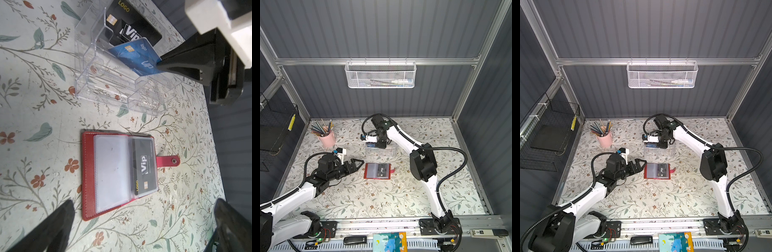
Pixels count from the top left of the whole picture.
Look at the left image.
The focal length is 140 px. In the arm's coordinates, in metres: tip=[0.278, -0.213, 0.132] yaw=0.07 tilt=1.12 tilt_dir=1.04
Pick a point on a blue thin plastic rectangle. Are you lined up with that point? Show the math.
Blue thin plastic rectangle: at (133, 57)
Where the gripper would land if it went straight down: (68, 196)
Gap right in the image: about 0.021 m
Gap up in the image: about 0.162 m
Image right, in the arm's axes = (cos(yaw), sin(yaw)) = (cos(0.07), sin(0.07)) = (0.998, 0.070)
Image up, in the arm's axes = (-sin(yaw), cos(yaw)) = (-0.070, 0.998)
Move = gap right * image right + gap up * image up = 0.021 * (0.998, 0.070) + 0.162 * (-0.070, 0.998) = (0.010, 0.163) m
Goal = tip + move = (0.278, -0.213) + (0.010, 0.163) = (0.288, -0.050) m
Distance to move = sqrt(0.010^2 + 0.163^2) = 0.163 m
Lined up (within 0.02 m)? 0.163 >= 0.02, so no
